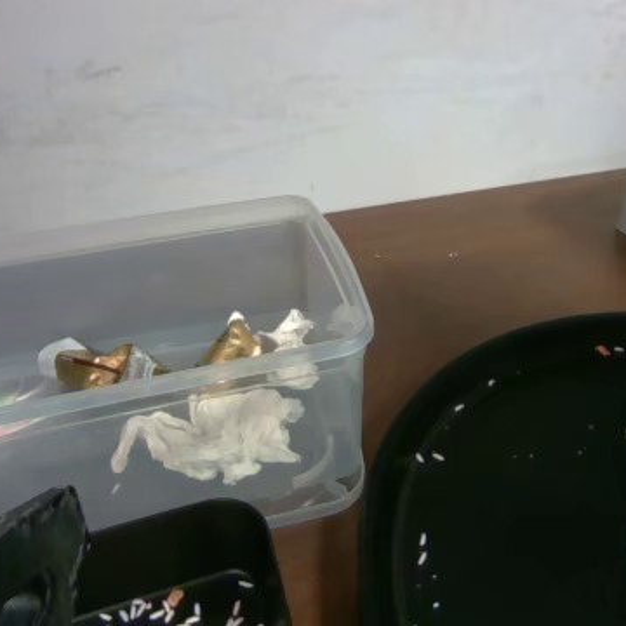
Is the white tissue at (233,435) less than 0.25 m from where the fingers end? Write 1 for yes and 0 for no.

1

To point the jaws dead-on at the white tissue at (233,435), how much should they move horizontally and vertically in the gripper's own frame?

left: 0.062 m; down: 0.100 m

